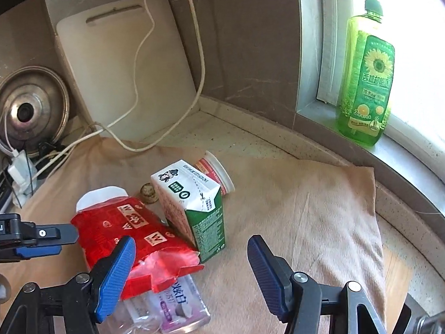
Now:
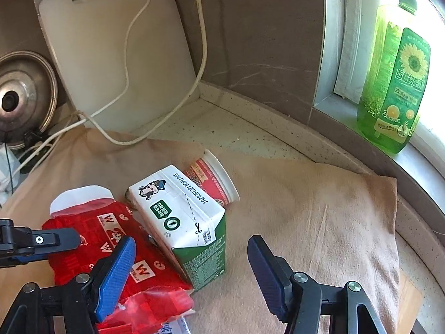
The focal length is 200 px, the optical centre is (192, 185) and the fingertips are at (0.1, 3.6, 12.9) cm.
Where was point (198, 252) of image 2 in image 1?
[202, 217]
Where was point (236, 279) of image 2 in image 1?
[234, 251]
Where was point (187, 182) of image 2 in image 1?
[193, 170]
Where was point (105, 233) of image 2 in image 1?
[124, 217]
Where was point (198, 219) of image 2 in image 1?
[202, 191]
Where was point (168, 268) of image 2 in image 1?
[177, 237]
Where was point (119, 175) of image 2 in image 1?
[133, 177]
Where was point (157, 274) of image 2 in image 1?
[168, 240]
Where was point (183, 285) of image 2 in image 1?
[190, 248]
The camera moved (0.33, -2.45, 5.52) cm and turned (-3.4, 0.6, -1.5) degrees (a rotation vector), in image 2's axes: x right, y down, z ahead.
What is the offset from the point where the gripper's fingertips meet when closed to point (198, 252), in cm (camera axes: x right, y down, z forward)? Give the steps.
In image 1: (202, 217)
Lens distortion: small
Corrected for the turn = (202, 217) rotated by (3.4, -0.6, 1.5) degrees = (199, 205)
Shift in y = 205 - 252 = -47 px
Pixels from centre = 205 - 185 = 20 px
Depth = (focal length · move down - pixels from centre · move ahead) / shift = (200 · (-2.45) - 20 · 5.52) / (-47) = (-490 - 110.4) / (-47) = -600.4 / (-47) = 12.8 cm
Right of the camera = (x - centre x) · depth / focal length = (198 - 192) · 12.8 / 200 = 0.4 cm
Down from the camera = (y - centre y) · depth / focal length = (252 - 185) · 12.8 / 200 = 4.3 cm
Offset = (right, down, depth) - fingertips = (0.4, 4.3, 12.8) - (0.1, 3.6, 12.9) = (0.3, 0.7, -0.1) cm
Between the fingers? yes
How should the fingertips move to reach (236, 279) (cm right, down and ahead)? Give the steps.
In image 1: (234, 251)
Lens distortion: too large to triangulate
Depth ≈ 17.8 cm
Right of the camera ≈ 4.3 cm
Down from the camera ≈ 9.2 cm
Offset = (right, down, depth) - fingertips = (4.3, 9.2, 17.8) - (0.1, 3.6, 12.9) = (4.2, 5.6, 4.9) cm
Between the fingers? no
